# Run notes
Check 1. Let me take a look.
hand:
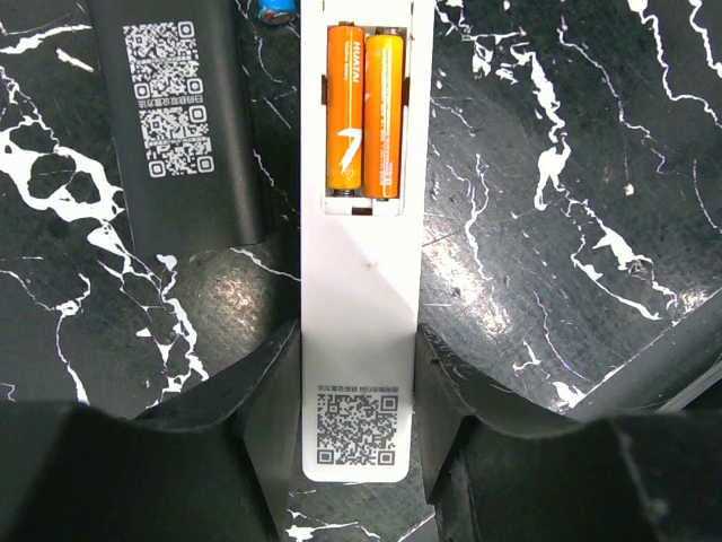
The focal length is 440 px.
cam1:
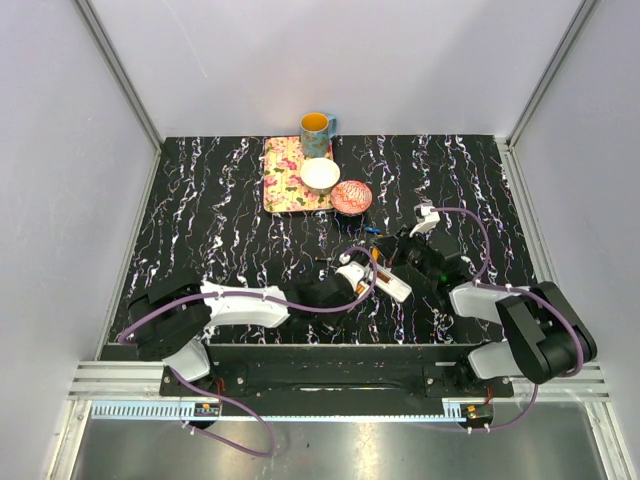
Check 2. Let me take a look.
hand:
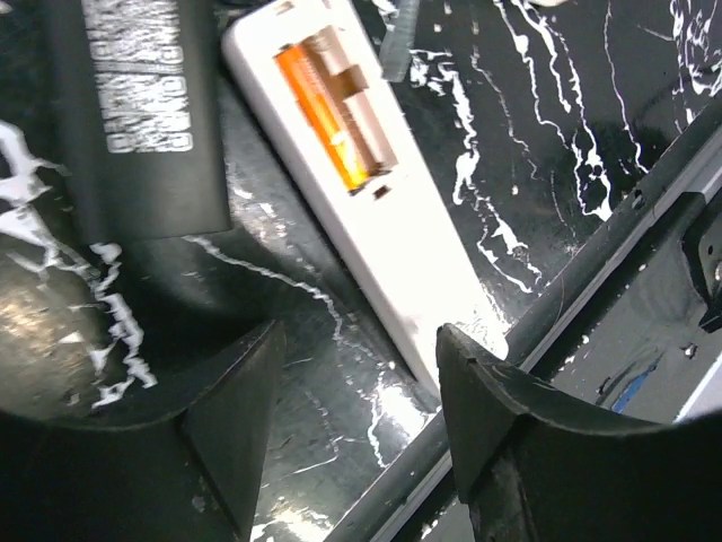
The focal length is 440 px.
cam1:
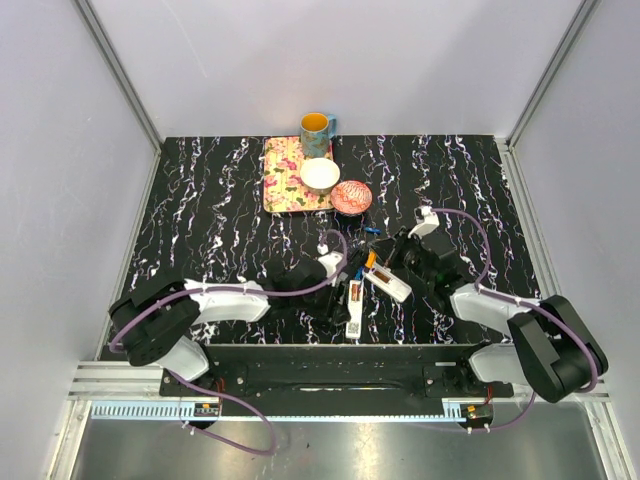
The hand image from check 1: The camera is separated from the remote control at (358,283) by 13 cm.
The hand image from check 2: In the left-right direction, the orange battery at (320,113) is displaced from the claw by 1 cm left.
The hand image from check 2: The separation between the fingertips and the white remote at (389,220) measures 4 cm.
